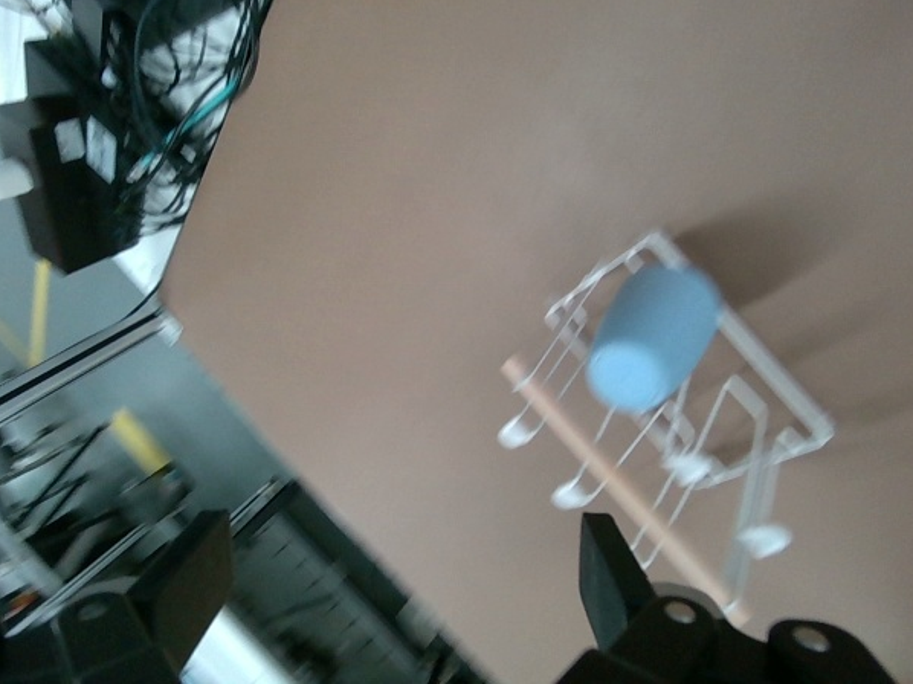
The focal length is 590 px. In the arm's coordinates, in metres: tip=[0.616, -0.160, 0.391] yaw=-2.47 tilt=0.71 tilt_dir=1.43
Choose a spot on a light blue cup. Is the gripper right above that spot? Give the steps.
Light blue cup: at (657, 332)
Where the gripper would land: (697, 167)
Offset right in the image ≈ 0.016 m (measured in the arm's xy plane; from this camera angle, the point appears left of the landing spot)
Offset up in the image ≈ -0.065 m
Image right, in the arm's axes = (cos(yaw), sin(yaw)) = (cos(-2.47), sin(-2.47)) = (-0.783, -0.622)
Image up, in the arm's axes = (-sin(yaw), cos(yaw)) = (0.622, -0.783)
Move = offset right · image right + offset up · image up = 0.016 · (-0.783, -0.622) + (-0.065) · (0.622, -0.783) = (-0.053, 0.041) m
Target = tip + move = (0.616, -0.160) + (-0.053, 0.041) = (0.563, -0.119) m
Length of the move = √((-0.053)² + 0.041²) = 0.067 m
Lined up (within 0.02 m)? 0.067 ≥ 0.02, so no
